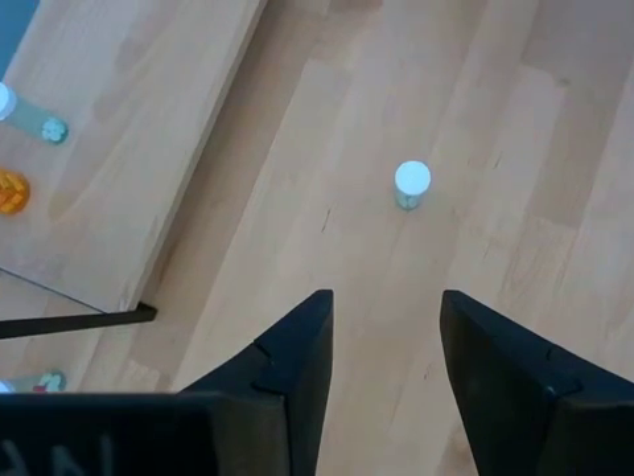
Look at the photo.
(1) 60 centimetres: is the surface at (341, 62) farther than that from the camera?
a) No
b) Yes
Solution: a
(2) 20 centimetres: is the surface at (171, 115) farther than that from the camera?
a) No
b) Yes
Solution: b
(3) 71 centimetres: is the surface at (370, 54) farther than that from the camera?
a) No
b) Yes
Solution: a
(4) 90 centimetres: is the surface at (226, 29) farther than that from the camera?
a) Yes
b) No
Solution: b
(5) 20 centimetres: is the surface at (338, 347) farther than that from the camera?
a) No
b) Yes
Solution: b
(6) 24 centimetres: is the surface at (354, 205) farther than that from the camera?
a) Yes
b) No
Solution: a
